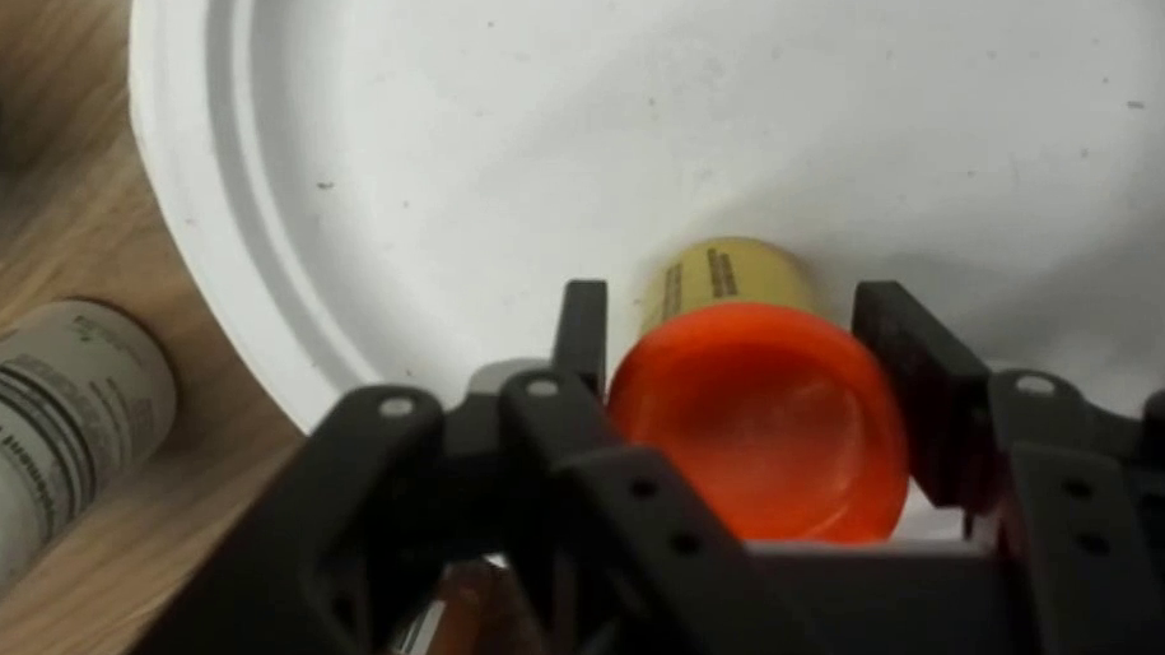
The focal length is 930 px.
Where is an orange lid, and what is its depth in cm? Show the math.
Location: (749, 389)
Edge pixels: (667, 322), (895, 524)
Size in pixels = sqrt((895 - 667)^2 + (524 - 322)^2) = 305 px
Physical size: about 4.6 cm
Distance = focal length * physical size / size in pixels = 930 * 4.6 / 305 = 14.0 cm
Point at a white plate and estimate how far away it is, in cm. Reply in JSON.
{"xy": [908, 9], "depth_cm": 17.2}
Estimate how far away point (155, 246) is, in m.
0.224
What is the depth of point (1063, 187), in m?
0.177
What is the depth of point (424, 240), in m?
0.202
